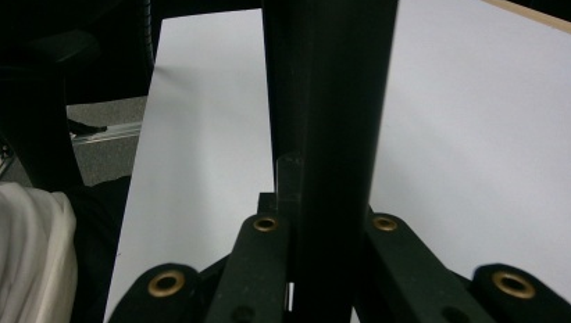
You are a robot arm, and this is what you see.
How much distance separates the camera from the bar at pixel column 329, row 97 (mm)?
48 millimeters.
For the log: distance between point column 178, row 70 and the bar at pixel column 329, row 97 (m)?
My estimate is 0.326 meters.
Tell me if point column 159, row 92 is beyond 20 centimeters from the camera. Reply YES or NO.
YES
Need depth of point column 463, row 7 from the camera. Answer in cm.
It's about 45.6 centimeters away.
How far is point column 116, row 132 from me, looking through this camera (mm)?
Its depth is about 1282 millimeters.
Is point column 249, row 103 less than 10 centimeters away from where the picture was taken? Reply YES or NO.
NO
